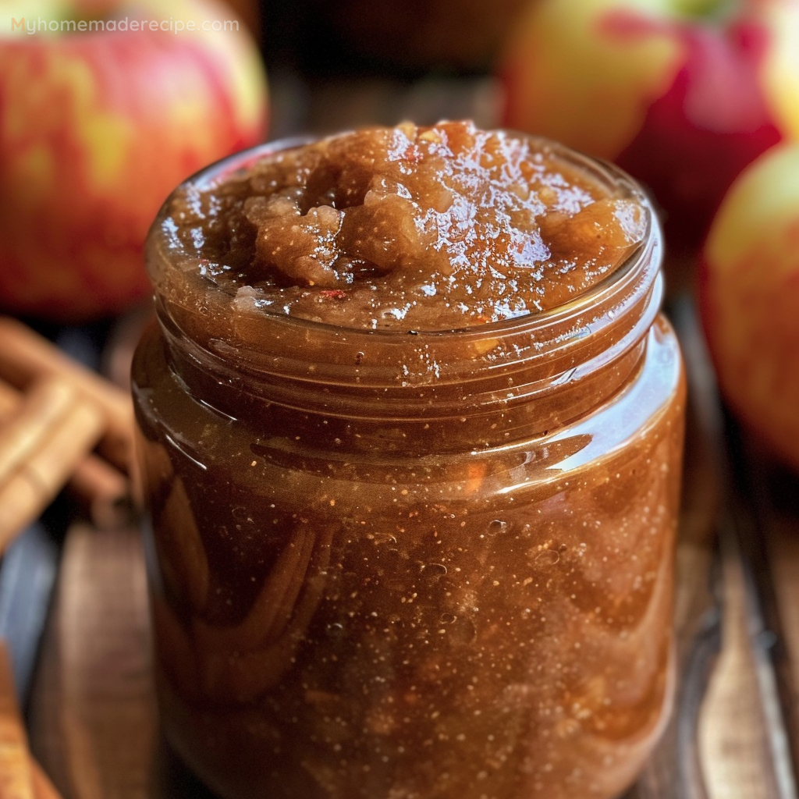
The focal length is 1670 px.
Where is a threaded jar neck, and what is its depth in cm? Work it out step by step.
Pixel: (406, 361)
Edge pixels: (167, 341), (642, 349)
Apparent size = √((642 − 167)² + (349 − 341)²) = 475 px
Real size ≈ 6.2 cm
Depth = focal length × real size / apparent size = 1670 × 6.2 / 475 = 21.8 cm
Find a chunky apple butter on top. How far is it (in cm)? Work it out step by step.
Pixel: (408, 228)
Edge pixels: (178, 231), (644, 228)
Apparent size = √((644 − 178)² + (231 − 228)²) = 466 px
Real size ≈ 6.3 cm
Depth = focal length × real size / apparent size = 1670 × 6.3 / 466 = 22.6 cm
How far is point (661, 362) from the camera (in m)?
0.243
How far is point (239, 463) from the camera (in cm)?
22.0
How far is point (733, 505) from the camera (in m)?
0.325
